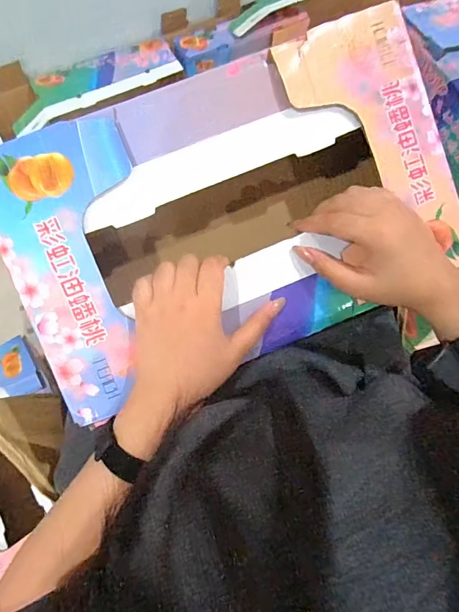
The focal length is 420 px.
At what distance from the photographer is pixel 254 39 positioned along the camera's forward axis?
1.152 meters

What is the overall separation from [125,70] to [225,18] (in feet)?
1.113

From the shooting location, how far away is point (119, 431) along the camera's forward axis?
33.2cm

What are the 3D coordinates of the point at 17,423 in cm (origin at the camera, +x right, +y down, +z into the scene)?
(-24.4, 13.3, 46.9)

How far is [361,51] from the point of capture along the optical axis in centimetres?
36.8

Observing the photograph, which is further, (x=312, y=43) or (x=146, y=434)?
(x=312, y=43)

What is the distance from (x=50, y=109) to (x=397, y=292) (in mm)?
1062

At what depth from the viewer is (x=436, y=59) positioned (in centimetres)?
59.0

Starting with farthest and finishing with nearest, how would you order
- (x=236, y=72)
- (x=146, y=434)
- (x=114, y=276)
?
(x=114, y=276)
(x=236, y=72)
(x=146, y=434)

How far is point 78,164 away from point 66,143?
19 mm

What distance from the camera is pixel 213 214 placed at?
1.473 feet

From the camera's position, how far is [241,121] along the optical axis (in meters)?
0.368

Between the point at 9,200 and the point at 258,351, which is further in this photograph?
the point at 258,351

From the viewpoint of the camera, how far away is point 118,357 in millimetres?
365

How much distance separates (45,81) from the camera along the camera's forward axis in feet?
3.503

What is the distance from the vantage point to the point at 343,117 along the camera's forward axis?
377 mm

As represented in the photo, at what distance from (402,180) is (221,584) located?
35.4cm

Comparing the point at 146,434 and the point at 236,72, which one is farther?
the point at 236,72

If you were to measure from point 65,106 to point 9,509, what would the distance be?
944 millimetres

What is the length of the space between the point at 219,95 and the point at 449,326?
27.2cm

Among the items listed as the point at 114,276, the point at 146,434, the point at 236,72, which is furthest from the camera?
the point at 114,276

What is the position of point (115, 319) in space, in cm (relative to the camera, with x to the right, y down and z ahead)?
(-10.0, 1.1, 36.0)

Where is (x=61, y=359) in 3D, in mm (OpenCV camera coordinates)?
(-147, 47, 358)
